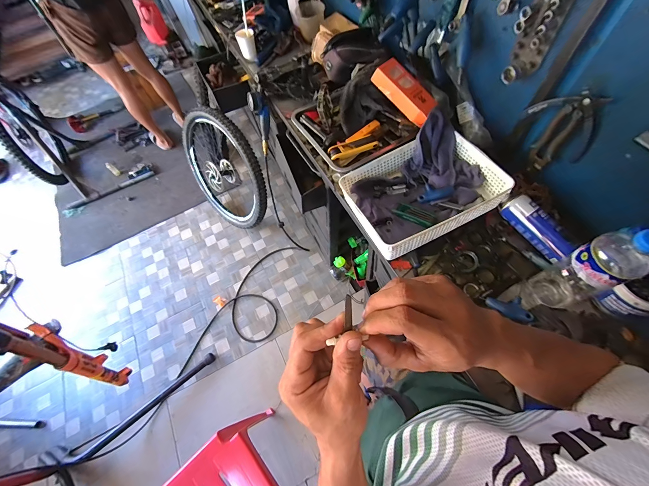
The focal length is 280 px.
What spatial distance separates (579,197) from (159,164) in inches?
92.10

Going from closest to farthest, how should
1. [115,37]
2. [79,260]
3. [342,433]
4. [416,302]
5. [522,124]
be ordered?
1. [416,302]
2. [342,433]
3. [522,124]
4. [115,37]
5. [79,260]

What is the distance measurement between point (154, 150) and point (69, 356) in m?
1.745

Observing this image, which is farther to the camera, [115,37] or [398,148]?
[115,37]

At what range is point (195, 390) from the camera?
4.509ft

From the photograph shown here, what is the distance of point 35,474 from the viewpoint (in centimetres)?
104.3

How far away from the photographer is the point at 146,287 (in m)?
1.658

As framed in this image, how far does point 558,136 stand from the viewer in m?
0.581

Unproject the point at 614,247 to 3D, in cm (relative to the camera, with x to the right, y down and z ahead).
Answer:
(46.6, 0.8, 44.7)

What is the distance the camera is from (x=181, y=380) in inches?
54.81

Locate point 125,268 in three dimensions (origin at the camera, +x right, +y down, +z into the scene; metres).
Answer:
(-1.230, 0.159, 1.714)

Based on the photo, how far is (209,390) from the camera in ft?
4.517

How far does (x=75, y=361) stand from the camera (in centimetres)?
87.1

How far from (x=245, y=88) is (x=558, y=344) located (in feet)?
4.591

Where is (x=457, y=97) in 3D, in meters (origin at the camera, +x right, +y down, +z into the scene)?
(0.371, -0.405, 0.772)

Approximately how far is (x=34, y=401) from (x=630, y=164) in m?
2.466

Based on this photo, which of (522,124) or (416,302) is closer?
(416,302)

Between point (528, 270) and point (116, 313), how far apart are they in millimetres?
1945

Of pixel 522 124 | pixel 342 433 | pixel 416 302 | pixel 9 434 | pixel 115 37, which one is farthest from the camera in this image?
pixel 115 37

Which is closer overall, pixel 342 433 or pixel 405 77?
pixel 342 433

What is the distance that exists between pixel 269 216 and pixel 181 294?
27.05 inches

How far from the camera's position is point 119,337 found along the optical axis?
151.8cm

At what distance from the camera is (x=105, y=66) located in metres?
1.632
